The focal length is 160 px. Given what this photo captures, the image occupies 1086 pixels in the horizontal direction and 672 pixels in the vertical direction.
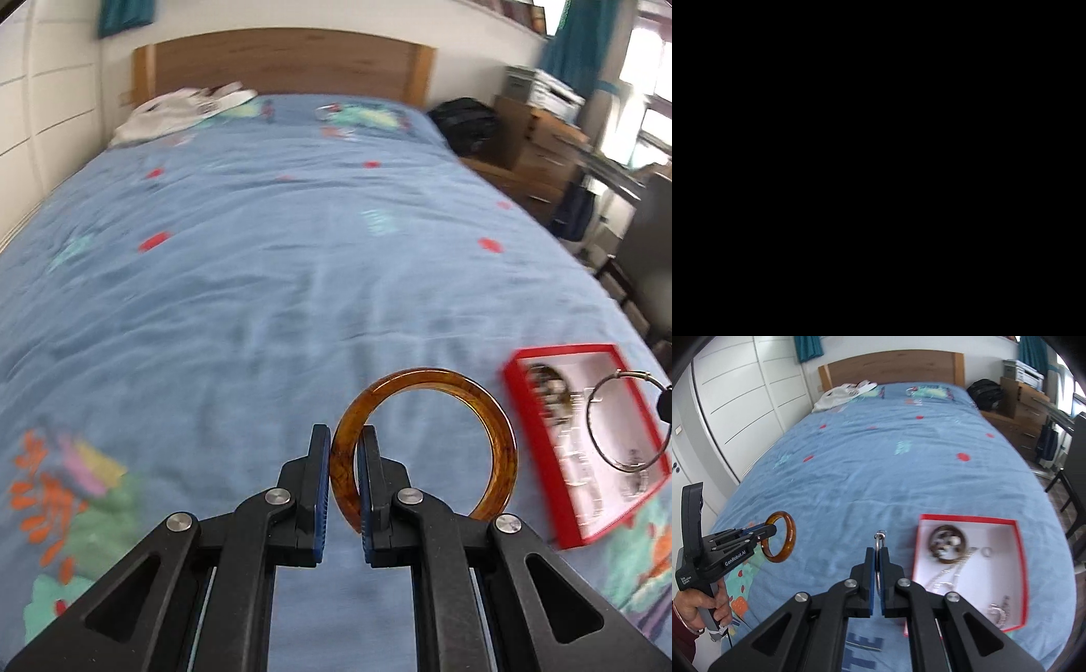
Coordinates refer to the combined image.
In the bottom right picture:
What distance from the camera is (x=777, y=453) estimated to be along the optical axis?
2.291 feet

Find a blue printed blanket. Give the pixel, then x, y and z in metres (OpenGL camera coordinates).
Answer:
(879, 470), at (0.007, 0.108, -0.428)

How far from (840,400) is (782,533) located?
1272mm

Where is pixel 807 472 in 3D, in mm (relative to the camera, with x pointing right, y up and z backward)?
(-231, 126, -487)

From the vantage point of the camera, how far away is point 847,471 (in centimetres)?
44.4

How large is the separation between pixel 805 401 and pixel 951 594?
219.0 cm

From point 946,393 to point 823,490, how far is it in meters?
1.220

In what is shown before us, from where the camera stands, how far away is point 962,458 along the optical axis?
16.61 inches

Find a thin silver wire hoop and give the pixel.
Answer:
(878,538)

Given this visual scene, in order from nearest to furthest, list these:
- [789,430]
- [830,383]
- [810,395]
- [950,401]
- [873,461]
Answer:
1. [873,461]
2. [950,401]
3. [789,430]
4. [830,383]
5. [810,395]

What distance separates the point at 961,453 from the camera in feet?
1.444

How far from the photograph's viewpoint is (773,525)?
0.663 feet

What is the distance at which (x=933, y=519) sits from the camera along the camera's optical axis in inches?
10.97

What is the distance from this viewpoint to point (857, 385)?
45.24 inches

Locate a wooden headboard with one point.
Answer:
[892,367]

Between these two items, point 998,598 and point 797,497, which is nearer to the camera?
point 998,598

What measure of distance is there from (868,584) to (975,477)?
411mm

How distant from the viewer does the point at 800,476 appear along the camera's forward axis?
1.589 feet

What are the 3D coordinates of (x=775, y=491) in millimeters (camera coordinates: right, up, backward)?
(-343, 61, -458)
